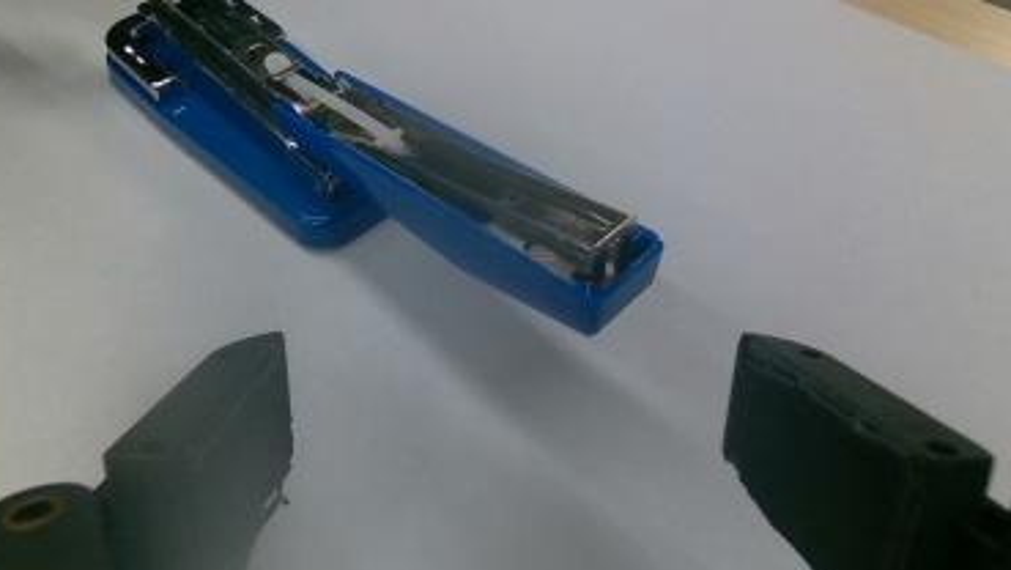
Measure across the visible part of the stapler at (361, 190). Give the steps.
Real size: about 4.4 cm
Edges: (332, 244), (407, 107)
Apparent size = sqrt((407 - 332)^2 + (244 - 107)^2) = 156 px
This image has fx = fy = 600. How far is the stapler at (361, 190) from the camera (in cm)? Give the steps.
Depth = focal length * real size / apparent size = 600 * 4.4 / 156 = 16.9 cm
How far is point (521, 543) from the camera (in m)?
0.132
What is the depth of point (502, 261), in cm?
12.5
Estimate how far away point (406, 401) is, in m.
0.151
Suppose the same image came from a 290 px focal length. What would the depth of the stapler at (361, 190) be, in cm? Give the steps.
Depth = focal length * real size / apparent size = 290 * 4.4 / 156 = 8.2 cm
